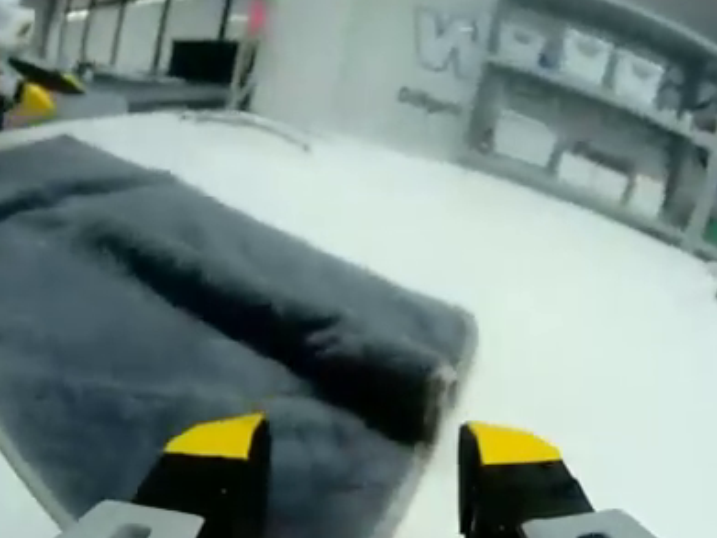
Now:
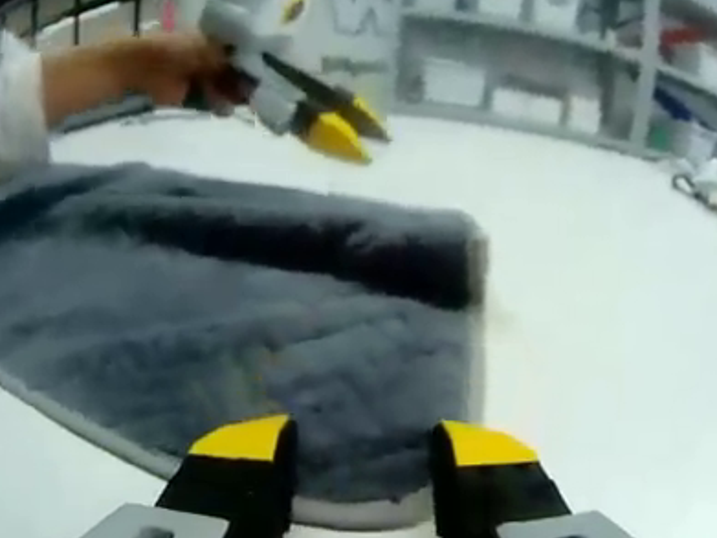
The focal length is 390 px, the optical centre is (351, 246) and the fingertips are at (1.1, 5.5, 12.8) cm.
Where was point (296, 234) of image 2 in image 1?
[258, 313]
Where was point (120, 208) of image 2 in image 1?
[115, 230]
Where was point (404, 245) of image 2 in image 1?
[362, 360]
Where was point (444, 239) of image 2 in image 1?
[401, 364]
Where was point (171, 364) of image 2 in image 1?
[96, 421]
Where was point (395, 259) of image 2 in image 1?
[351, 370]
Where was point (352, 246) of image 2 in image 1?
[311, 346]
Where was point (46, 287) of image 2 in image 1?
[26, 293]
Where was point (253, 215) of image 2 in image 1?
[225, 279]
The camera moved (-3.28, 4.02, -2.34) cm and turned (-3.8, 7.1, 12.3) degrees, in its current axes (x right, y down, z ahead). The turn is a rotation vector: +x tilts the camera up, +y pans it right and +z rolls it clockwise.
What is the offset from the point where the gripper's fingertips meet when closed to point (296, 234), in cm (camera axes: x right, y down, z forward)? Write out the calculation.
Same point in image 1: (258, 313)
Lens distortion: small
Corrected for the turn = (258, 313) rotated by (3.8, -7.1, -12.3) degrees = (221, 313)
Disparity in y = 313 - 234 = 79 px
Pixels from centre = 313 - 246 = 67 px
Depth = (focal length * move down - pixels from centre * move ahead) / disparity = (390 * 4.02 - 67 * (-2.34)) / 79 = (1567.8 - (-156.78)) / 79 = 1724.58 / 79 = 21.8 cm
Right of the camera = (x - centre x) * depth / focal length = (296 - 351) * 21.8 / 390 = -3.1 cm
Down from the camera = (y - centre y) * depth / focal length = (234 - 246) * 21.8 / 390 = -0.7 cm
Offset = (right, down, depth) - fingertips = (-3.1, -0.7, 21.8) - (1.1, 5.5, 12.8) = (-4.2, -6.2, 9.0) cm
Is that point where the fingertips would close? no
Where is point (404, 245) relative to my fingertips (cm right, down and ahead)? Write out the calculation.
Same point in image 1: (362, 360)
Lens distortion: small
Corrected for the turn = (362, 360) rotated by (3.8, -7.1, -12.3) degrees = (335, 333)
Disparity in y = 333 - 245 = 88 px
Pixels from centre = 333 - 246 = 87 px
Depth = (focal length * move down - pixels from centre * move ahead) / disparity = (390 * 4.02 - 87 * (-2.34)) / 88 = (1567.8 - (-203.58)) / 88 = 1771.38 / 88 = 20.1 cm
Right of the camera = (x - centre x) * depth / focal length = (404 - 351) * 20.1 / 390 = 2.7 cm
Down from the camera = (y - centre y) * depth / focal length = (245 - 246) * 20.1 / 390 = -0.1 cm
Offset = (right, down, depth) - fingertips = (2.7, -0.1, 20.1) - (1.1, 5.5, 12.8) = (1.6, -5.6, 7.3) cm
Is that point where the fingertips would close? no
